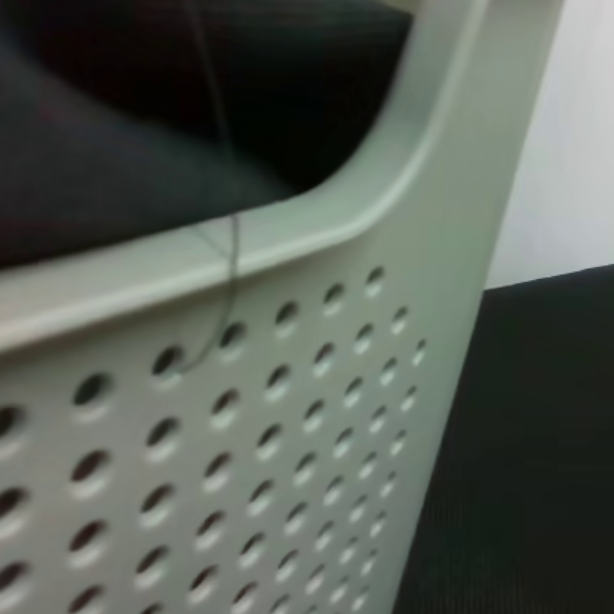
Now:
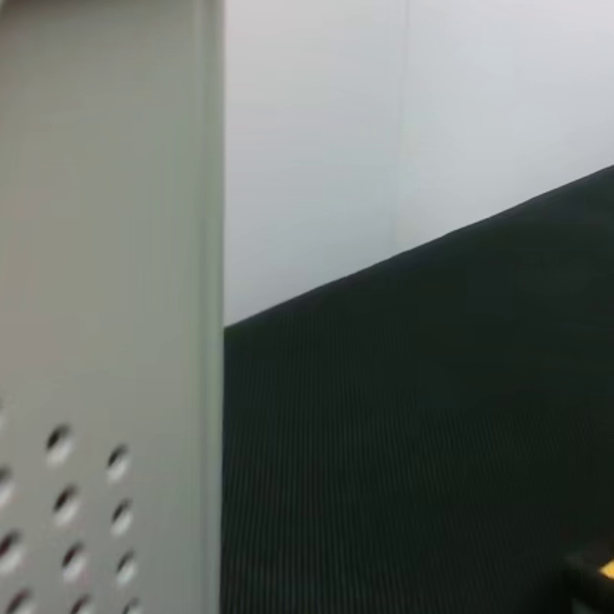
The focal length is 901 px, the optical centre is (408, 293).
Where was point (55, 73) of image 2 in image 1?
[484, 36]
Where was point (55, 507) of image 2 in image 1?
[383, 369]
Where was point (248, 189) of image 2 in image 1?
hidden
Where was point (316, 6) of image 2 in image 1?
hidden
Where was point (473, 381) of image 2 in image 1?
[602, 405]
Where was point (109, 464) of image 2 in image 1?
[416, 349]
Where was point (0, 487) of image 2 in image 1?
[367, 337]
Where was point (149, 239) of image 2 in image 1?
[482, 180]
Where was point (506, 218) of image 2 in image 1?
out of view
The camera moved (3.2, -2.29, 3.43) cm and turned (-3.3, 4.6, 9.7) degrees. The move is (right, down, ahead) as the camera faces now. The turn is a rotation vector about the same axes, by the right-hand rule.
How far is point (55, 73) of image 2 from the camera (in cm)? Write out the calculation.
In image 1: (484, 36)
Lens distortion: small
Corrected for the turn = (484, 36) rotated by (3.3, -4.6, -9.7) degrees = (363, -24)
Disparity in x = 363 - 55 = 308 px
Pixels from centre = 363 - 408 = -45 px
Depth = (focal length * move right - pixels from centre * move ahead) / disparity = (901 * 3.2 - (-45) * 3.43) / 308 = (2883.2 - (-154.35)) / 308 = 3037.55 / 308 = 9.9 cm
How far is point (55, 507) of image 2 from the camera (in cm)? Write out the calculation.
In image 1: (383, 369)
Lens distortion: small
Corrected for the turn = (383, 369) rotated by (3.3, -4.6, -9.7) degrees = (320, 327)
Disparity in x = 320 - 55 = 265 px
Pixels from centre = 320 - 408 = -88 px
Depth = (focal length * move right - pixels from centre * move ahead) / disparity = (901 * 3.2 - (-88) * 3.43) / 265 = (2883.2 - (-301.84)) / 265 = 3185.04 / 265 = 12.0 cm
